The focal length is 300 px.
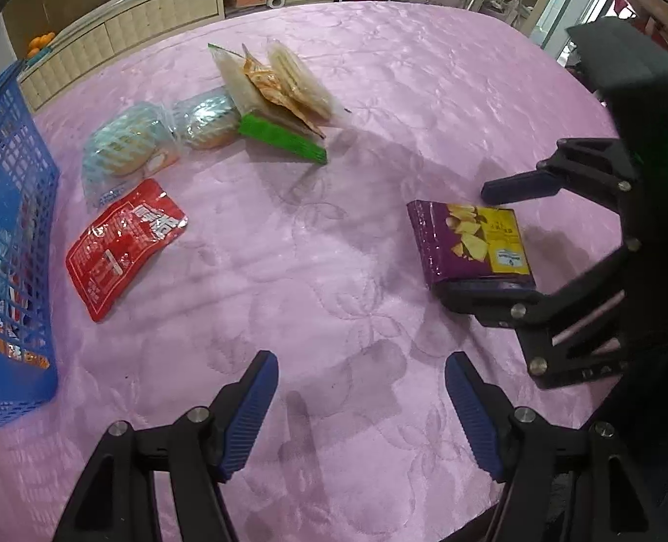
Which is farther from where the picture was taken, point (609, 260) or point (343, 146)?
point (343, 146)

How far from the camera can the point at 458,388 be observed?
0.298 feet

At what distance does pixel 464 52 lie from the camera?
0.880ft

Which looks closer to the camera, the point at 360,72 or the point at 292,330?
the point at 292,330

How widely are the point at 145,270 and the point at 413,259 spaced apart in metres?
0.150

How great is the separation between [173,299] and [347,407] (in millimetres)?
103

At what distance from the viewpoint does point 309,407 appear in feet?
0.414

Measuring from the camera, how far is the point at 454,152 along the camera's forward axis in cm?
19.1

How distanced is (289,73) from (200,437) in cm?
20.6

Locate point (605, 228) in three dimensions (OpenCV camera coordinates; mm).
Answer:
(245, -41, 186)

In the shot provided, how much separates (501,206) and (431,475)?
17.2cm

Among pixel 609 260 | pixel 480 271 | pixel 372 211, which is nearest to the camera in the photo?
pixel 609 260

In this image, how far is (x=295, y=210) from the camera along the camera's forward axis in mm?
164

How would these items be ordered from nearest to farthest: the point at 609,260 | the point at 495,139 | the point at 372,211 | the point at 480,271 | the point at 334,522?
the point at 609,260 < the point at 334,522 < the point at 480,271 < the point at 372,211 < the point at 495,139

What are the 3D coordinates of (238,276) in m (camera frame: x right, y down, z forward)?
(-0.049, 0.003, 0.148)

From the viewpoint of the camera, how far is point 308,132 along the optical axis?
0.170 metres

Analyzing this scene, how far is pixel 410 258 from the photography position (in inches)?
6.18

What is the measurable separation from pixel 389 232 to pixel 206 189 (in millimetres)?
114

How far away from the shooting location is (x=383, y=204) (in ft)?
0.555

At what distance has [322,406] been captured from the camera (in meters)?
0.127

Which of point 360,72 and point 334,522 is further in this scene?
point 360,72

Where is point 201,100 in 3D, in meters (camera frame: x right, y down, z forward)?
(-0.098, -0.123, 0.176)

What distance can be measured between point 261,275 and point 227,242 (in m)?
0.029
